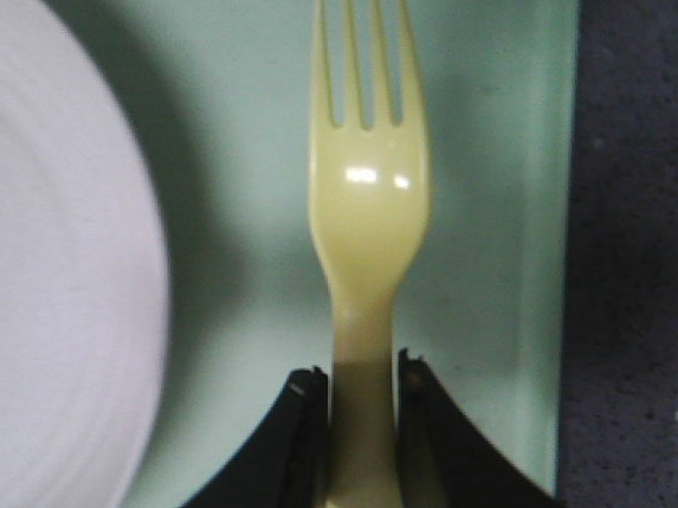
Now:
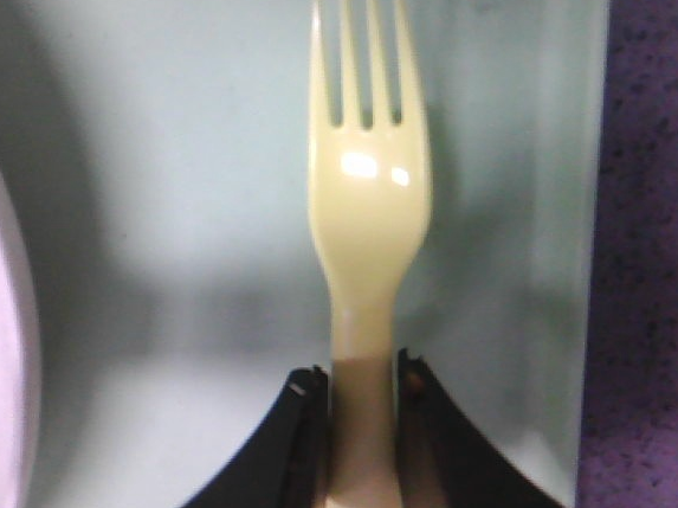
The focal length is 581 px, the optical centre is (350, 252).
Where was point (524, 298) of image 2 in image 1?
[516, 293]
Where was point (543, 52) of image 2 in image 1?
[525, 112]
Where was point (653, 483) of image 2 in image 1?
[620, 438]
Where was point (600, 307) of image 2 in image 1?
[573, 299]
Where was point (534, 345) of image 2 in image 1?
[524, 328]
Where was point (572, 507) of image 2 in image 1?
[556, 455]
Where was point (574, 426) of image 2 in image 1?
[556, 391]
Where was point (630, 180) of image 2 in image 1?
[592, 204]
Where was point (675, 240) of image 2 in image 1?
[627, 248]
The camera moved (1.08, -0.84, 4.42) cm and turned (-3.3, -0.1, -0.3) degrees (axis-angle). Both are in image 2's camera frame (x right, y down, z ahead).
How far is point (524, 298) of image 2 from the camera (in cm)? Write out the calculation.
Same point in image 1: (516, 293)
Lens distortion: small
Without the rotation = (516, 293) rotated by (3.3, 0.1, 0.3) degrees = (517, 260)
Parallax in y = 260 - 298 = -38 px
Pixels from centre = 260 - 252 = 8 px
Depth = (focal length * move down - pixels from centre * move ahead) / parallax = (581 * (-0.84) - 8 * 4.42) / (-38) = (-488.04 - 35.36) / (-38) = -523.4 / (-38) = 13.8 cm
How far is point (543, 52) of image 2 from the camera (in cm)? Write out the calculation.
Same point in image 1: (525, 112)
Lens distortion: small
Without the rotation = (525, 112) rotated by (3.3, 0.1, 0.3) degrees = (530, 77)
Parallax in y = 77 - 52 = 25 px
Pixels from centre = 77 - 252 = -175 px
Depth = (focal length * move down - pixels from centre * move ahead) / parallax = (581 * (-0.84) - (-175) * 4.42) / 25 = (-488.04 - (-773.5)) / 25 = 285.46 / 25 = 11.4 cm
